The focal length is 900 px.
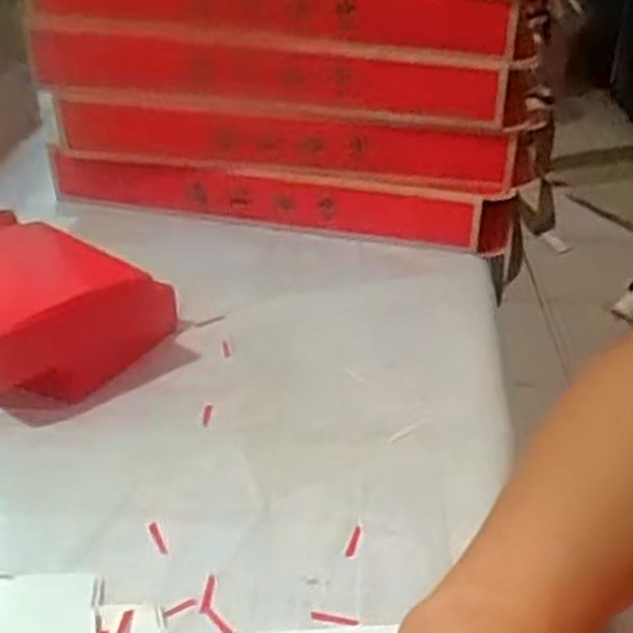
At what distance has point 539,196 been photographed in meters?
1.02

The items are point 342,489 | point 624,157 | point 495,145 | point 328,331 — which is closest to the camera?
point 342,489

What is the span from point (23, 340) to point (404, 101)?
0.41 m

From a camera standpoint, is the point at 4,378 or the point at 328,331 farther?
the point at 328,331

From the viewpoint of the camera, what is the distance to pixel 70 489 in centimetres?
57.5

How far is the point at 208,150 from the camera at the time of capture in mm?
893

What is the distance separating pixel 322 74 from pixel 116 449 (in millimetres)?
403

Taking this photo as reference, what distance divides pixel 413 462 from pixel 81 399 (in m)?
0.24

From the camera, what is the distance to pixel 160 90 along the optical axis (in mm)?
867

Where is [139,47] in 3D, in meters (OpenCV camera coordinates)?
(-0.143, -0.218, 0.829)

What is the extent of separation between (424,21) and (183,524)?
21.54 inches

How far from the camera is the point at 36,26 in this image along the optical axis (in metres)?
0.83

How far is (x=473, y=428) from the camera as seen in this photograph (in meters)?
0.64

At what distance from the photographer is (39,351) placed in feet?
2.02

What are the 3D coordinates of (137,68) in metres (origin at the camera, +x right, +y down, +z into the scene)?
(-0.149, -0.205, 0.849)

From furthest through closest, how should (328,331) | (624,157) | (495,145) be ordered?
(624,157)
(495,145)
(328,331)

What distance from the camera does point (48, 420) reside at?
0.64 meters

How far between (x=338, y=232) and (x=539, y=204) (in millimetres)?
256

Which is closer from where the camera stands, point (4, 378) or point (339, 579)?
point (339, 579)

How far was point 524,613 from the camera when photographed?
28.8 centimetres

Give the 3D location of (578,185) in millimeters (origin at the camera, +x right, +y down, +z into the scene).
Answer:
(682, -333, 2357)

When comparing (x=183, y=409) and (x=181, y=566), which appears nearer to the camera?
(x=181, y=566)

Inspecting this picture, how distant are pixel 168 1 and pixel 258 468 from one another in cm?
44.4
